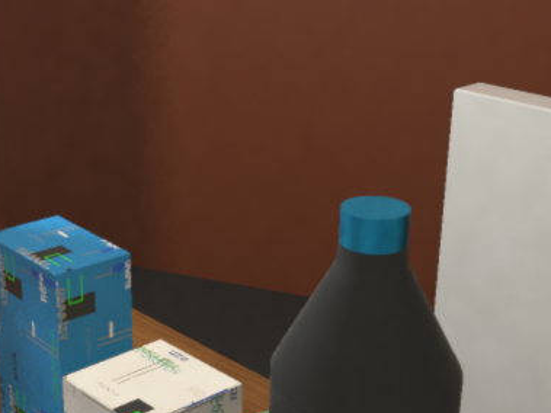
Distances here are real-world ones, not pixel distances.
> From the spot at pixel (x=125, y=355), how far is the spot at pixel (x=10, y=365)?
11.2 inches
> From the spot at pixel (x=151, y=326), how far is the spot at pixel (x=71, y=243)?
10.2 inches
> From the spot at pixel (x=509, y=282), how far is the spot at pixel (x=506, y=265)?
1.5 inches
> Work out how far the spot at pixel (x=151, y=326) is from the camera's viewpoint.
42.0 inches
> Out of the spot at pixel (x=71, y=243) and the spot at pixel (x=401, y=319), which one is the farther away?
The spot at pixel (x=71, y=243)
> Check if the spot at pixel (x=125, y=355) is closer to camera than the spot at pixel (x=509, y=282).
Yep
